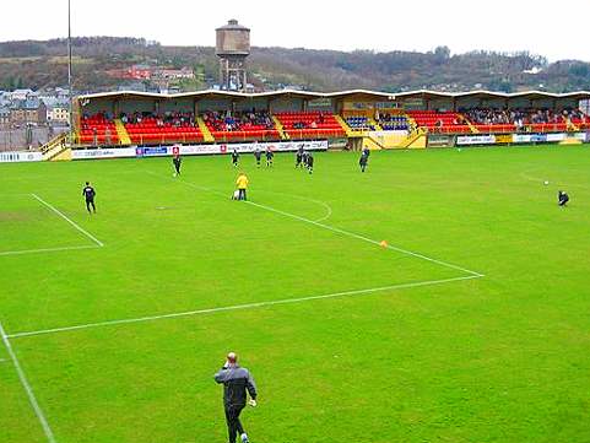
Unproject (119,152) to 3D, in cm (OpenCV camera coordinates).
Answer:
(-1524, -597, 6279)

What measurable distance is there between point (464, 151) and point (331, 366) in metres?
59.9

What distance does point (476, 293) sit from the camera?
1869 centimetres

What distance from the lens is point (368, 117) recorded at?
78822 millimetres

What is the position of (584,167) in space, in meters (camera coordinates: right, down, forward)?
(20.91, -3.91, 53.46)

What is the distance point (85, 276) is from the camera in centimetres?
2033

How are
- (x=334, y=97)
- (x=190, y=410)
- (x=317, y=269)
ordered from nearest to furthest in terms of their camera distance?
(x=190, y=410) → (x=317, y=269) → (x=334, y=97)

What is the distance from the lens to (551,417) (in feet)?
37.9

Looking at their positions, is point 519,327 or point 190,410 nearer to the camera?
point 190,410

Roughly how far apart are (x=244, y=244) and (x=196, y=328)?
9107 millimetres

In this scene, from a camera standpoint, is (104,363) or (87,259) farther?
(87,259)

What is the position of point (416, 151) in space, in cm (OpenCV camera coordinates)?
(1174, -677, 7094)

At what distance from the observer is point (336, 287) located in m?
19.2

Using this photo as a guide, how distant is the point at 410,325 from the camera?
16080mm

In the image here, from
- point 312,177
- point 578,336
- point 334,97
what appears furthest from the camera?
point 334,97

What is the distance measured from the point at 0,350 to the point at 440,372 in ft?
27.9

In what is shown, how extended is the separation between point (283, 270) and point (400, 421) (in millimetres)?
10091

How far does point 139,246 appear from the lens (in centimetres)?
2447

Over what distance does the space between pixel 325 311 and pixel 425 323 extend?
2.34 meters

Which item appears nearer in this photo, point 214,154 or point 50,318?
point 50,318

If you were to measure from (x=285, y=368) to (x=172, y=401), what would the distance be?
241 centimetres

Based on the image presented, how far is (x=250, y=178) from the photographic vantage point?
45.7 meters

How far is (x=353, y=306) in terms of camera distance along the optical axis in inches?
691
